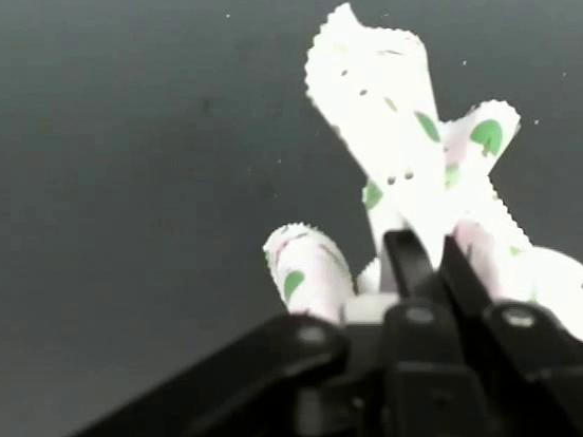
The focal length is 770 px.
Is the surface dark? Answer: Yes, the surface is dark grey.
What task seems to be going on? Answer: Handling a patterned, crumpled item
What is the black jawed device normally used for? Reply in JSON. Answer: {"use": "gripping and moving objects"}
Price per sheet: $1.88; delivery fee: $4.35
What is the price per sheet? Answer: The price per sheet is $1.88.
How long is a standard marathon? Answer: A standard marathon is about 42.2 kilometres long.
What's the distance to the spot at pixel (56,169) from the camera position (inches)? Digits only. Answer: 17.8
Who's closer to the camera, the spot at pixel (14,426) or the spot @ (387,98)? Answer: spot @ (387,98)
